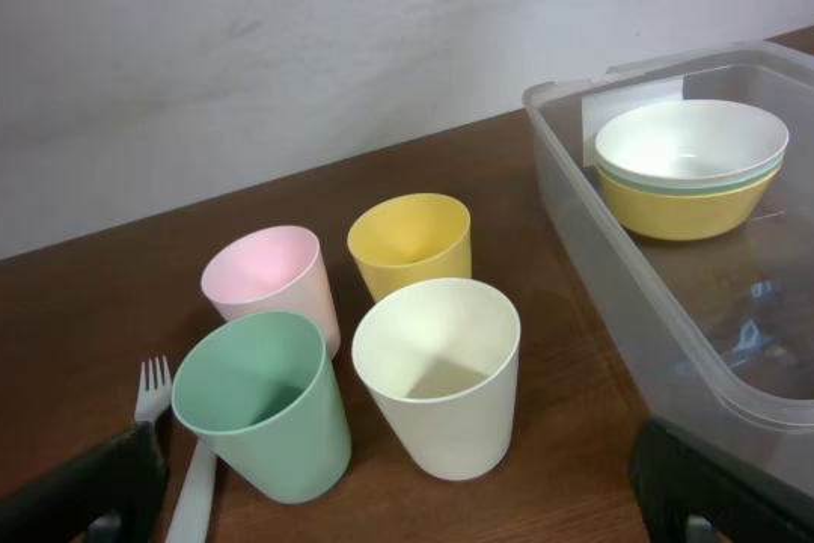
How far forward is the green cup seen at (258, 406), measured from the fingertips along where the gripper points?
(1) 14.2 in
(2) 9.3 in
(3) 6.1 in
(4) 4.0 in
3
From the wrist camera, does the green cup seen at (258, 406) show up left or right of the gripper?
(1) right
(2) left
2
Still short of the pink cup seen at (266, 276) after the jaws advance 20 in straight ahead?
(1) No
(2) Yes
1
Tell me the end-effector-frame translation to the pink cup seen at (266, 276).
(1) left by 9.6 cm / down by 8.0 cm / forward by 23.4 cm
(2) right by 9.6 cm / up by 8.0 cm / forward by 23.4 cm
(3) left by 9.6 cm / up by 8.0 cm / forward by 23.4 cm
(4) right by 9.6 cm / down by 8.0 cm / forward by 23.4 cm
1
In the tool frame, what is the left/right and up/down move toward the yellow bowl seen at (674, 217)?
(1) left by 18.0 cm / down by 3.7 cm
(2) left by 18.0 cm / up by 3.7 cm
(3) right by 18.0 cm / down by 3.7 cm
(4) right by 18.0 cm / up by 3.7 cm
3
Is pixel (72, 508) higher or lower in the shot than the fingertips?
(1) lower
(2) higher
1
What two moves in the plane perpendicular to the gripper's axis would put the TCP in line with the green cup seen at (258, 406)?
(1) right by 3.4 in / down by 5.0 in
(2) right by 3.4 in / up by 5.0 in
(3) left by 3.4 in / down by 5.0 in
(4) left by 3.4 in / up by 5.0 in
3
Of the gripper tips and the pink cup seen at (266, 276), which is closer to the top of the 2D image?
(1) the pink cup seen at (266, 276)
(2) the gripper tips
1
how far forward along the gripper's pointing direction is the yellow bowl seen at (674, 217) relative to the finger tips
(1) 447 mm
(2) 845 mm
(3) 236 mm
3
